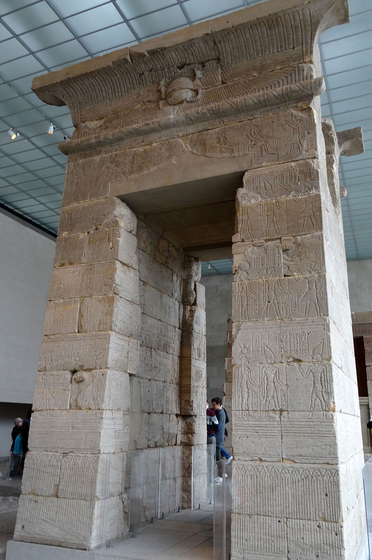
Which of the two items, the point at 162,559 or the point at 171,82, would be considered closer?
the point at 162,559

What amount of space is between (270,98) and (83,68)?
2312 millimetres

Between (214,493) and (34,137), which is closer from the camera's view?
(214,493)

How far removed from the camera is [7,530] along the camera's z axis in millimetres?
5098

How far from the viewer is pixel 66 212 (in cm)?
548

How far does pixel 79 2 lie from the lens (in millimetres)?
7102

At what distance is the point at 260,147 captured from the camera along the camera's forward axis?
473 cm

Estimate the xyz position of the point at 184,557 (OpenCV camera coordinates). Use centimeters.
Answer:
(-1, 239, 388)

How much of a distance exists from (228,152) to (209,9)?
12.3 ft

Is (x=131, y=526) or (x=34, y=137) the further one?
(x=34, y=137)

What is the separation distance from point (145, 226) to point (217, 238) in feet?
4.18

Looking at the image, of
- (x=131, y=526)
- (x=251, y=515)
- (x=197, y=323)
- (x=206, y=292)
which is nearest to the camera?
(x=251, y=515)

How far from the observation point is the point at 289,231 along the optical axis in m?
4.33

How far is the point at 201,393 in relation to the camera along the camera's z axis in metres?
6.68

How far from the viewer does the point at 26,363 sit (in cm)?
1284

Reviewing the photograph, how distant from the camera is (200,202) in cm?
545

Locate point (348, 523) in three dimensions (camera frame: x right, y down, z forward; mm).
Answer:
(1311, 1966, 3656)

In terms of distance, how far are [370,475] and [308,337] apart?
48.9 inches

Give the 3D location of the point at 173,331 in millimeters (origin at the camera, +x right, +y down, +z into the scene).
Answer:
(-184, 739, 6445)

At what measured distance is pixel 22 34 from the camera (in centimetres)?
764

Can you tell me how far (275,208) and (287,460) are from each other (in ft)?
7.60

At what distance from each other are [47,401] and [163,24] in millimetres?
6208

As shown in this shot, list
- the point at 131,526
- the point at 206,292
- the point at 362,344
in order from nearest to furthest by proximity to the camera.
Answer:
the point at 131,526 < the point at 362,344 < the point at 206,292
